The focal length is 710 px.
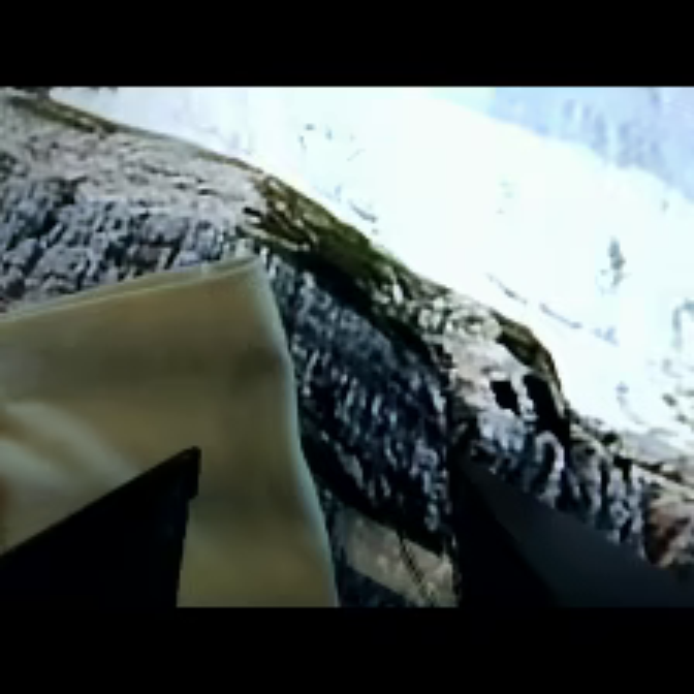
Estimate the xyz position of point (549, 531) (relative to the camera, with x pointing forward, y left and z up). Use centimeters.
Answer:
(12.1, -4.2, -2.5)

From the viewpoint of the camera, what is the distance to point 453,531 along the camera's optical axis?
157 millimetres

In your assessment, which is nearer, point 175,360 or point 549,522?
point 549,522

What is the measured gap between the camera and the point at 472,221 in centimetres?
15.4

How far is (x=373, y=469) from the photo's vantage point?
16.7 centimetres

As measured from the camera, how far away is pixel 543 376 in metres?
0.157

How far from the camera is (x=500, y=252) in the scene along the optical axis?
15.4 cm

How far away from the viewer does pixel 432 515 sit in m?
0.166

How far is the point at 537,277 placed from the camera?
154mm

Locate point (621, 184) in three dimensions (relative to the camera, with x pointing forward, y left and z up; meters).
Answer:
(0.149, -0.067, 0.042)

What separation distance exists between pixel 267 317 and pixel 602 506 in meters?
0.088

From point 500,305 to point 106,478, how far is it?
0.105 metres

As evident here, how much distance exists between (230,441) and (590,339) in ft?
0.286

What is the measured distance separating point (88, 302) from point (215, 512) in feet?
0.202

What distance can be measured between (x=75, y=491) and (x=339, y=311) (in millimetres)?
81

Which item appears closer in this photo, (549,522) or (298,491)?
(549,522)

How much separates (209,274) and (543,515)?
96 mm

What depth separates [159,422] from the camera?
179 millimetres

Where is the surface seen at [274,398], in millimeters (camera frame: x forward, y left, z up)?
(176, 7, -3)

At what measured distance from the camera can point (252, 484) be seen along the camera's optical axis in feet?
0.580
